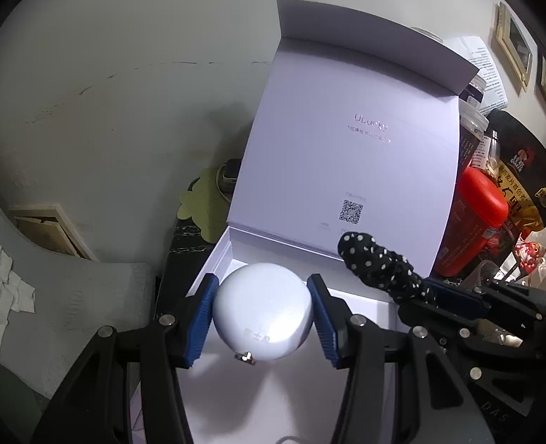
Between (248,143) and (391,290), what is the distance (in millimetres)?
175

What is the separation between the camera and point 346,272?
0.682 feet

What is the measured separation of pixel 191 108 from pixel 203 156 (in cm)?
9.2

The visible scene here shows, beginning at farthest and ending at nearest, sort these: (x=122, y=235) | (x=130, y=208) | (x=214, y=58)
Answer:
(x=122, y=235) > (x=130, y=208) > (x=214, y=58)

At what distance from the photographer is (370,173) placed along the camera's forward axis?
187mm

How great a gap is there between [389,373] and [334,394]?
2.66 inches

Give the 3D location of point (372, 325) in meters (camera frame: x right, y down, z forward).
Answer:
(0.039, 0.040, 0.072)

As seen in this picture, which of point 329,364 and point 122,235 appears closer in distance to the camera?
point 329,364

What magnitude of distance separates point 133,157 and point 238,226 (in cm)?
29.5

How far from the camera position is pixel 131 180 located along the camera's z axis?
0.37m

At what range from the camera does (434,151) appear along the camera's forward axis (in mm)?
173

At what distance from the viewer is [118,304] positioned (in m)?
0.43

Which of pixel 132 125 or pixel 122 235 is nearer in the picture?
pixel 132 125

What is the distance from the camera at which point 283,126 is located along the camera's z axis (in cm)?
19.5

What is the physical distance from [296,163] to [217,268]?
126 millimetres

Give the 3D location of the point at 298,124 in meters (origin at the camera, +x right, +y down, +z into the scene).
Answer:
(0.025, -0.093, 0.193)

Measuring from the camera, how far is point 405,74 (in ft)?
0.56

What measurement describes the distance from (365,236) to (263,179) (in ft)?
0.38

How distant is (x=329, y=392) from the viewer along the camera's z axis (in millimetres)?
156

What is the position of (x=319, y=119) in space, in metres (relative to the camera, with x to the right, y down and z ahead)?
(0.045, -0.098, 0.189)

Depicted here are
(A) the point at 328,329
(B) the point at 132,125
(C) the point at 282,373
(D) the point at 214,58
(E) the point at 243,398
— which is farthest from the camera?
(B) the point at 132,125

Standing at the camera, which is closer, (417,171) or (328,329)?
(328,329)

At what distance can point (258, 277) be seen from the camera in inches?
3.89
